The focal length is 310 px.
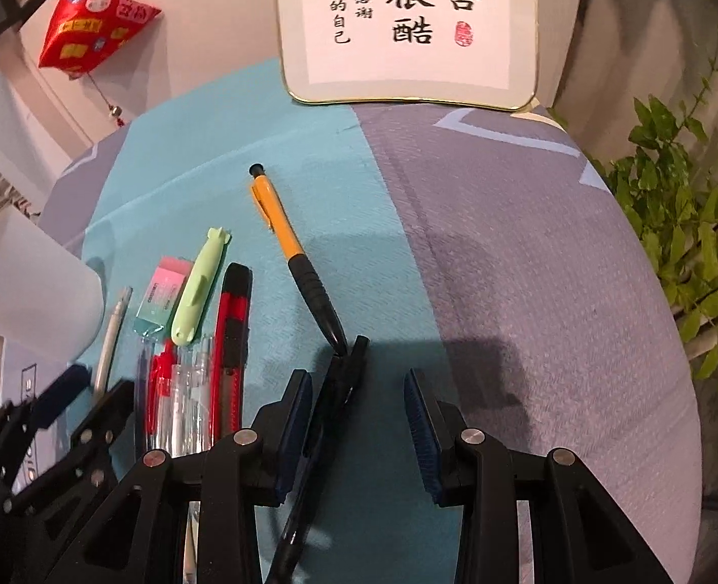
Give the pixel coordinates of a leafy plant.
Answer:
[689,215]

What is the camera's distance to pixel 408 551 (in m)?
0.09

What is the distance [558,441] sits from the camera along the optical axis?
104mm

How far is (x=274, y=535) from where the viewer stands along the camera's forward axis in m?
0.10

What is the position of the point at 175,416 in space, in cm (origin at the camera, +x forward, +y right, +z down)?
(12.5, -8.9, 6.0)

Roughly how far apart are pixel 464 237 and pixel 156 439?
7.43 inches

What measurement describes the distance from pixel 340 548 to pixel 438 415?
0.08m

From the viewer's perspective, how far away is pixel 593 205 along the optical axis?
149 millimetres

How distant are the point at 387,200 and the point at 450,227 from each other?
37 millimetres

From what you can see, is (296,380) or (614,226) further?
(614,226)

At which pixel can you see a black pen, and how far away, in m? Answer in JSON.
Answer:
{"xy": [330, 407], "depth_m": 0.122}

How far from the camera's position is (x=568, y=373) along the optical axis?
0.12 meters

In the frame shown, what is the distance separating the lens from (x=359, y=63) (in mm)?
184

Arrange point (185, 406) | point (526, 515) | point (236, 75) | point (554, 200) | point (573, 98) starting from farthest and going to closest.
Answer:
point (573, 98), point (236, 75), point (554, 200), point (185, 406), point (526, 515)

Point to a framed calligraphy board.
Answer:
[411, 17]

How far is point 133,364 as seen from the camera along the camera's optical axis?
0.14m

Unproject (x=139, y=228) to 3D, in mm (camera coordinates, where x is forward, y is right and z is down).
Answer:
(187, -163, -48)

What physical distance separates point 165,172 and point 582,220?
303 mm

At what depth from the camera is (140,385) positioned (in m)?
0.14

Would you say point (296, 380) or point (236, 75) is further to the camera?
point (236, 75)
